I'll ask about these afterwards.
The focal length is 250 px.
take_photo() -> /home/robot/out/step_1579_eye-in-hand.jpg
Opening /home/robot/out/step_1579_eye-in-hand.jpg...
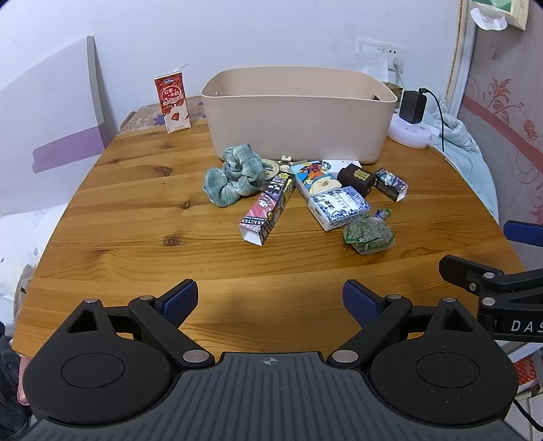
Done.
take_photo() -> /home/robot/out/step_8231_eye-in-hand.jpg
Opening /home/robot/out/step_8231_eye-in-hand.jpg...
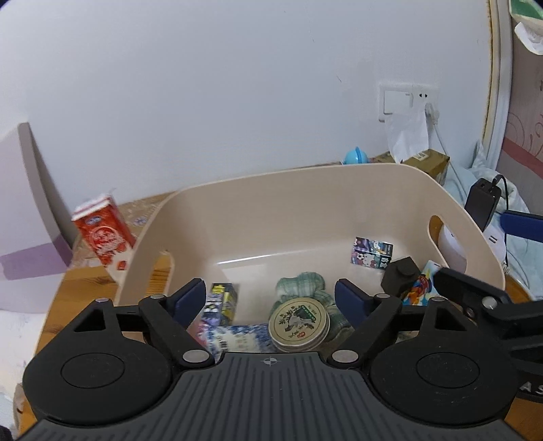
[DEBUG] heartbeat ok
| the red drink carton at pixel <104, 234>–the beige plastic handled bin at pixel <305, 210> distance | 25.8 cm. |
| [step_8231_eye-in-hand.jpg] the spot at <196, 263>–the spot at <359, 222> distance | 21.4 cm. |
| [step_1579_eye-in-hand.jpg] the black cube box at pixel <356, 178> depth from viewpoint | 31.7 cm. |
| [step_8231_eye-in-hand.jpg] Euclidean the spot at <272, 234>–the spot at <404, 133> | 29.0 cm. |
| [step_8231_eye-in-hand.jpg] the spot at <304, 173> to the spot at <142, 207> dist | 38.4 cm. |
